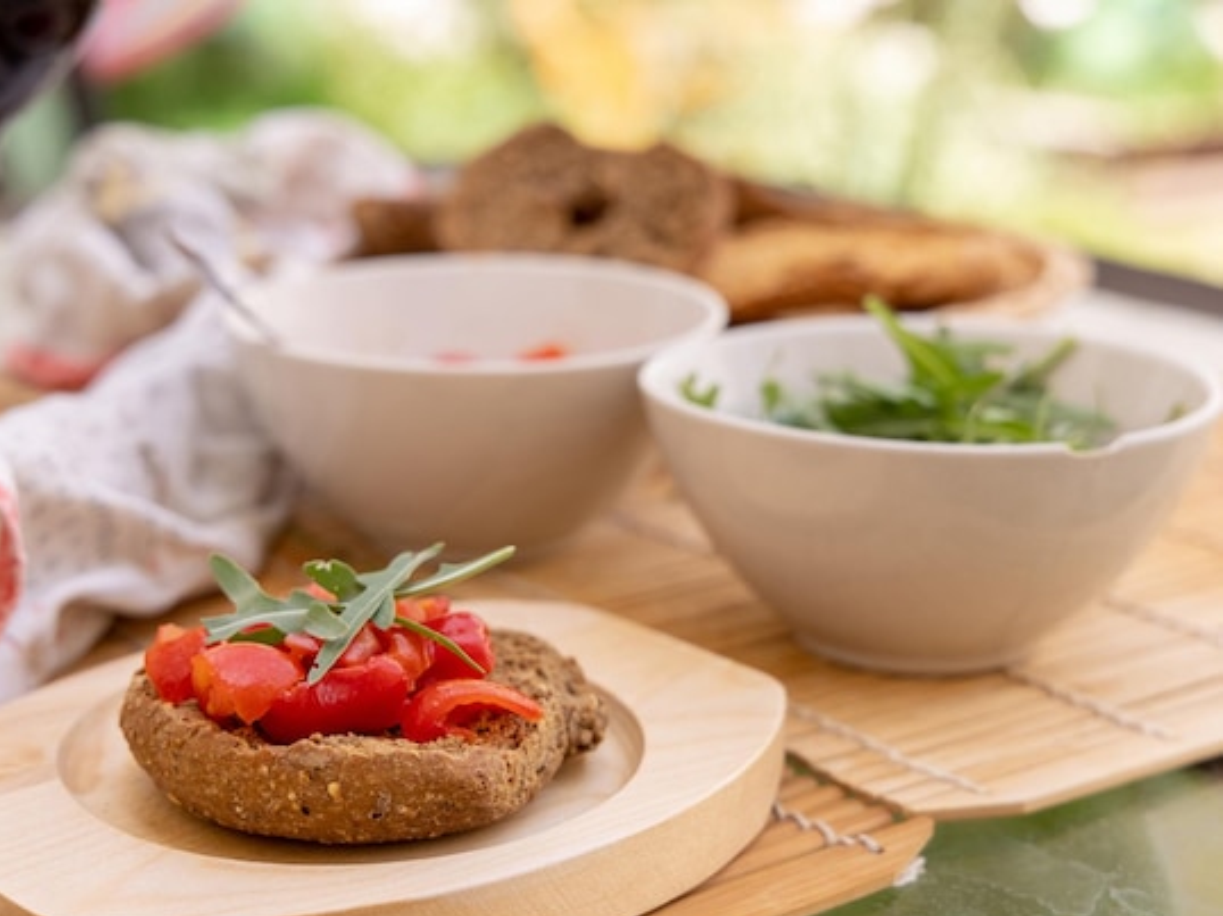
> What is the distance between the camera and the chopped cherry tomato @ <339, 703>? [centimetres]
roughly 66.1 cm
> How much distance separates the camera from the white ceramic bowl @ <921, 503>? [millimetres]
roughly 750 mm
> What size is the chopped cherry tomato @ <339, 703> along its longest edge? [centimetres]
roughly 3.3 cm
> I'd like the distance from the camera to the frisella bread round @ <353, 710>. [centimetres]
roughly 66.2 cm
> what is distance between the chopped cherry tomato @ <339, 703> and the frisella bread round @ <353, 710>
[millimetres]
roughly 3 mm
